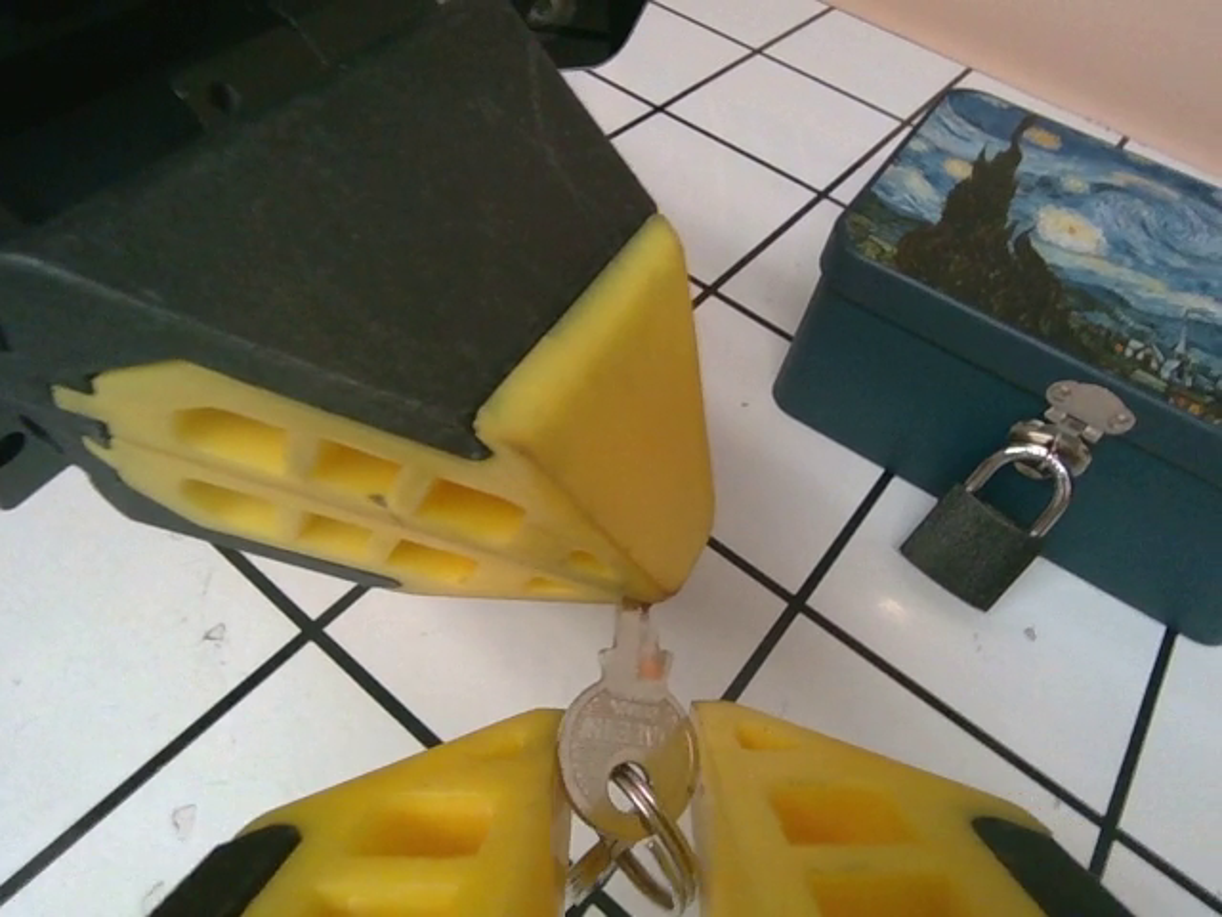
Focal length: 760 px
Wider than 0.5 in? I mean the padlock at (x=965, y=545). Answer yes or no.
Yes
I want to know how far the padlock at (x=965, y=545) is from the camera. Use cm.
Around 22.8 cm.
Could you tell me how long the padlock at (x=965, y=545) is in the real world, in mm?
I make the padlock at (x=965, y=545) about 50 mm.
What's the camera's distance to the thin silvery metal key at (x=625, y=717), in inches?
It's roughly 3.2 in from the lens.
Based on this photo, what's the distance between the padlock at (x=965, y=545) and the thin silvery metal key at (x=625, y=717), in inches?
That's roughly 7.1 in.
